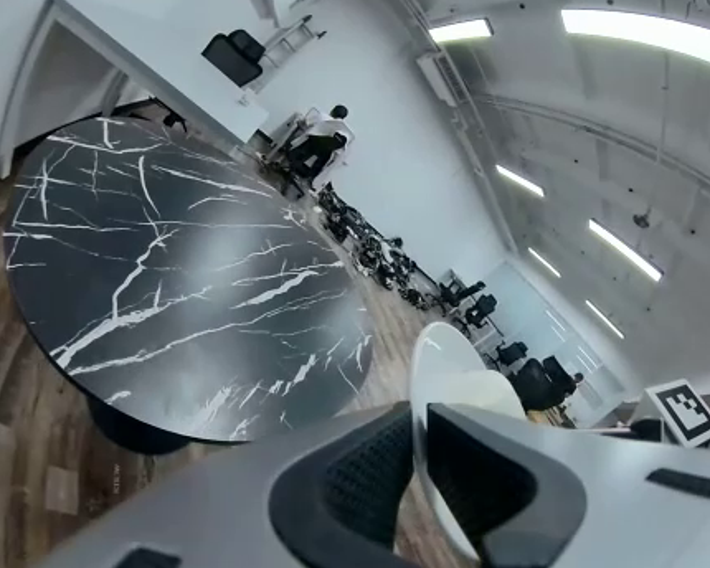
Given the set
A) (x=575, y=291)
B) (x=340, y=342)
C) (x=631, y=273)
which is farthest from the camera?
(x=575, y=291)

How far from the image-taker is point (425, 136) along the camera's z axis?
4.306 m

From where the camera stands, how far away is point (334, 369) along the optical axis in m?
0.460

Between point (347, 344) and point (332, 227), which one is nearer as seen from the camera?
point (347, 344)

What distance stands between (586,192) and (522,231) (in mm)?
2771

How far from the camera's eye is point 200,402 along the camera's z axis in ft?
0.832

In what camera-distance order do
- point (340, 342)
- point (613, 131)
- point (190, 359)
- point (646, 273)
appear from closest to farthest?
point (190, 359)
point (340, 342)
point (613, 131)
point (646, 273)

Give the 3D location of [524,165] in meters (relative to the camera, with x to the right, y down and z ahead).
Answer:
(3.474, -2.597, 4.228)

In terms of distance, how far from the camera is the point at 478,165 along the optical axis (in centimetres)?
445.9

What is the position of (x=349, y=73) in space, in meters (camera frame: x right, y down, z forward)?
(-0.261, -3.372, 3.407)

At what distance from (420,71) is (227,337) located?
5090 mm

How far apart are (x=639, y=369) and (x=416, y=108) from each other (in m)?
7.331

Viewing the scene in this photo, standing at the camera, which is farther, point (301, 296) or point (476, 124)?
point (476, 124)

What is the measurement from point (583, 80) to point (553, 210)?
3.628 metres

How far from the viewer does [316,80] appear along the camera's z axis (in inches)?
133.69

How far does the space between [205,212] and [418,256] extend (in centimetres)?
594.4

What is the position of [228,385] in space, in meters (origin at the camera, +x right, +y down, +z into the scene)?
(-0.159, 0.122, 0.293)

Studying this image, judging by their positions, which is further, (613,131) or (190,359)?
(613,131)

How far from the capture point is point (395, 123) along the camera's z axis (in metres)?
4.063

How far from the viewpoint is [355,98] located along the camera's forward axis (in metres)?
3.684

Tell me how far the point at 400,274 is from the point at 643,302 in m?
5.236

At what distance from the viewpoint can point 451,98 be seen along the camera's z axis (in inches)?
135.96

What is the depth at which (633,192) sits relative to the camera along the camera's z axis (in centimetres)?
203.1
